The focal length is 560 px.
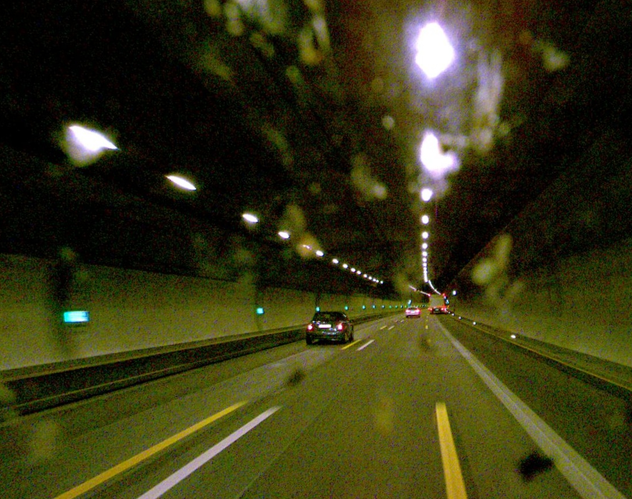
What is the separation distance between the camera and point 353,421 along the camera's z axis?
7.27 m

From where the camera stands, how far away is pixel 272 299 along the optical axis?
1637 inches

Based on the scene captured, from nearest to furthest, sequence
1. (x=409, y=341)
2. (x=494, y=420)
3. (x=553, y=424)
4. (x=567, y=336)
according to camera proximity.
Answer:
(x=553, y=424) < (x=494, y=420) < (x=567, y=336) < (x=409, y=341)

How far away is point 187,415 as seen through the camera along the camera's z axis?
8344 mm

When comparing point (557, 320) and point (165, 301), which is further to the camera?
point (165, 301)

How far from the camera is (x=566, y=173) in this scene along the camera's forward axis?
44.5 ft

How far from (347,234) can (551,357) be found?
52.8 feet

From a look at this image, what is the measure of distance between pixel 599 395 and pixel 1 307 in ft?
48.7

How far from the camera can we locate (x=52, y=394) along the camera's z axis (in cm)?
983

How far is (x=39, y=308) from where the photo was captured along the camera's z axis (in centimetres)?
1778

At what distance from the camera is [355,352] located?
738 inches

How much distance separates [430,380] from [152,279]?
15.7 m

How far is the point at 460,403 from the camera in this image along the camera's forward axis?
8.16m

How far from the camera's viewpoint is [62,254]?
60.7ft

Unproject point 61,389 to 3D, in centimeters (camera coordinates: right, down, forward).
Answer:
(-404, 231, 1010)

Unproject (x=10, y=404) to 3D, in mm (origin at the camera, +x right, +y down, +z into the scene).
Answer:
(-4225, 2233, 8922)

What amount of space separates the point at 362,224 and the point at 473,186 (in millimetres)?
9900

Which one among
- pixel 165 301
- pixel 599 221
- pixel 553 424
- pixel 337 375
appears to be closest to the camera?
pixel 553 424

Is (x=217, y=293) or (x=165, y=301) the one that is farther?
(x=217, y=293)

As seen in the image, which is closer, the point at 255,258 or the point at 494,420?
the point at 494,420

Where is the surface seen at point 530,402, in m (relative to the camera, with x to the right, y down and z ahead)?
(3.32, 2.31, 8.05)

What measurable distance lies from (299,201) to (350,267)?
31.6 meters

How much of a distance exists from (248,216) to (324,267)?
2704 centimetres
